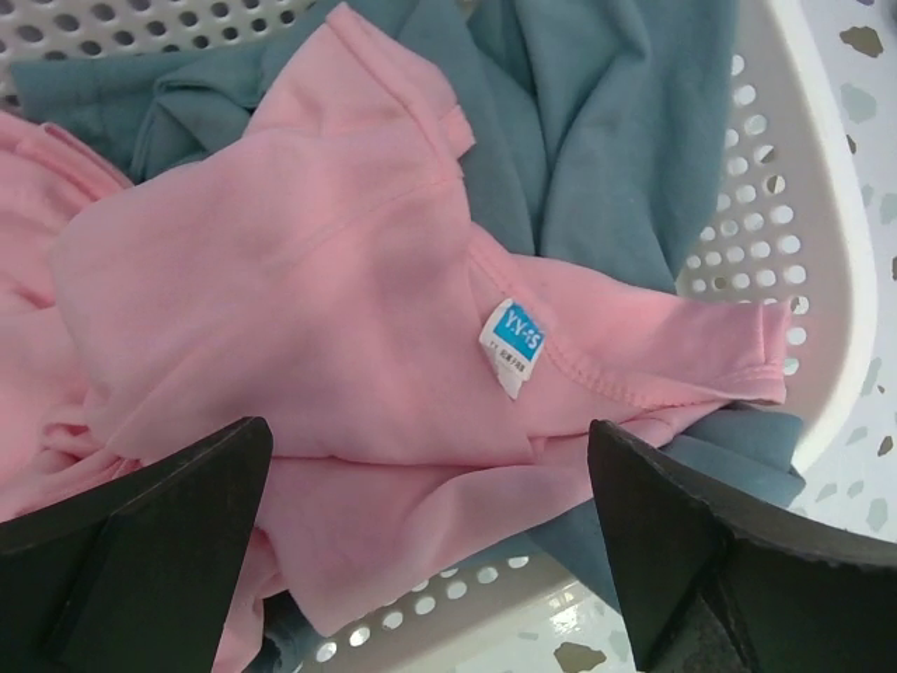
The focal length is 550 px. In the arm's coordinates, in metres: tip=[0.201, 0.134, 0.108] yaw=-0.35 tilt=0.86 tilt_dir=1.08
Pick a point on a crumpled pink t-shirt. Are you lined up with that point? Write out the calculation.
Crumpled pink t-shirt: at (281, 309)
Going straight down, the gripper lands at: (417, 419)
Gap right in the image ≈ -0.040 m
Gap up in the image ≈ 0.033 m
Image right, in the arm's axes = (cos(yaw), sin(yaw)) = (cos(-0.35), sin(-0.35)) = (0.939, -0.343)
Image up, in the arm's axes = (-sin(yaw), cos(yaw)) = (0.343, 0.939)
Move = gap right × image right + gap up × image up = -0.040 × (0.939, -0.343) + 0.033 × (0.343, 0.939) = (-0.026, 0.045) m
Target = tip + move = (0.201, 0.134) + (-0.026, 0.045) = (0.175, 0.179) m
Distance to move = √((-0.026)² + 0.045²) = 0.052 m
Lined up (within 0.02 m)? 0.052 ≥ 0.02, so no
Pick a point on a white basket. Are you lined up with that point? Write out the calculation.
White basket: at (792, 211)
Going straight down, the gripper lands at: (417, 419)
Gap right in the image ≈ 0.139 m
Gap up in the image ≈ 0.074 m
Image right, in the arm's axes = (cos(yaw), sin(yaw)) = (cos(-0.35), sin(-0.35)) = (0.939, -0.343)
Image up, in the arm's axes = (-sin(yaw), cos(yaw)) = (0.343, 0.939)
Move = gap right × image right + gap up × image up = 0.139 × (0.939, -0.343) + 0.074 × (0.343, 0.939) = (0.156, 0.022) m
Target = tip + move = (0.201, 0.134) + (0.156, 0.022) = (0.357, 0.156) m
Distance to move = √(0.156² + 0.022²) = 0.158 m
Lined up (within 0.02 m)? 0.158 ≥ 0.02, so no
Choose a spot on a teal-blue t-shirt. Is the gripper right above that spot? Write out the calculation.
Teal-blue t-shirt: at (617, 140)
Going straight down, the gripper lands at: (417, 419)
Gap right in the image ≈ 0.083 m
Gap up in the image ≈ 0.106 m
Image right, in the arm's axes = (cos(yaw), sin(yaw)) = (cos(-0.35), sin(-0.35)) = (0.939, -0.343)
Image up, in the arm's axes = (-sin(yaw), cos(yaw)) = (0.343, 0.939)
Move = gap right × image right + gap up × image up = 0.083 × (0.939, -0.343) + 0.106 × (0.343, 0.939) = (0.114, 0.071) m
Target = tip + move = (0.201, 0.134) + (0.114, 0.071) = (0.315, 0.205) m
Distance to move = √(0.114² + 0.071²) = 0.134 m
Lined up (within 0.02 m)? 0.134 ≥ 0.02, so no
